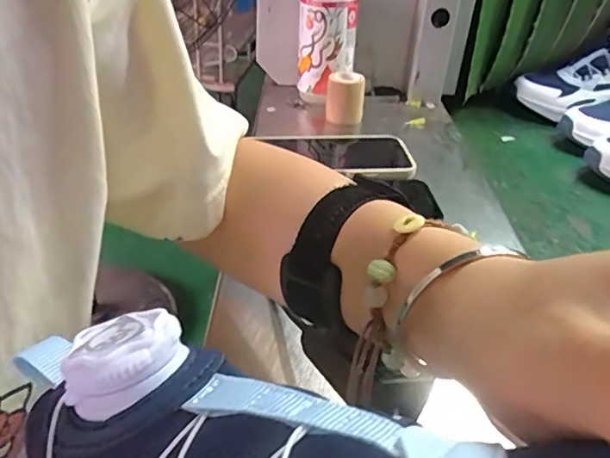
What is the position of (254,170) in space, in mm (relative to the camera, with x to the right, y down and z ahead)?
(-25, -29, 264)

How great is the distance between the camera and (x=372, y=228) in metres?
0.201

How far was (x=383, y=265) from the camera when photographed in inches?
7.28

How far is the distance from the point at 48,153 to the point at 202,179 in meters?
0.065

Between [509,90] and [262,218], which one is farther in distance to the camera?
[509,90]

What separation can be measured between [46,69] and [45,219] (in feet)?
0.187

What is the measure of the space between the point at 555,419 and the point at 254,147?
21.3 centimetres

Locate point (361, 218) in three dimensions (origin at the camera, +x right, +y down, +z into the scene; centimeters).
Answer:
(2.2, -0.4, 20.9)

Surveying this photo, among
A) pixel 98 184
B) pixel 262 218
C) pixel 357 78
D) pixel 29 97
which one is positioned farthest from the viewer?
pixel 357 78

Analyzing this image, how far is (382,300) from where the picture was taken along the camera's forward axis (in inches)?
7.50

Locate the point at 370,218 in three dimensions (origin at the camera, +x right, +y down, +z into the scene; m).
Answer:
(0.026, -0.004, 0.207)

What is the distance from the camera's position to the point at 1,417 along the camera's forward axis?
8.49 inches

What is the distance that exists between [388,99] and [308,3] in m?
0.159

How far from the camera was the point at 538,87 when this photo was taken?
2.293 feet

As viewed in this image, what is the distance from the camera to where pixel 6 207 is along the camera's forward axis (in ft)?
0.652

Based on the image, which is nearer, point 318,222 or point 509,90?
point 318,222

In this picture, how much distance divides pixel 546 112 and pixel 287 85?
1.118 feet

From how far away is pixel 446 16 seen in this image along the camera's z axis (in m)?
0.624

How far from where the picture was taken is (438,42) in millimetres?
642

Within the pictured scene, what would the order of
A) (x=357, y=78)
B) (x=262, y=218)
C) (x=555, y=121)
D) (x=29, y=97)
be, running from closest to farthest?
(x=29, y=97), (x=262, y=218), (x=357, y=78), (x=555, y=121)

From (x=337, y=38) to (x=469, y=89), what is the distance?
8.40 inches

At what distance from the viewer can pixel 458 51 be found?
66.7cm

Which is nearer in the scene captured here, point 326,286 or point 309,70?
point 326,286
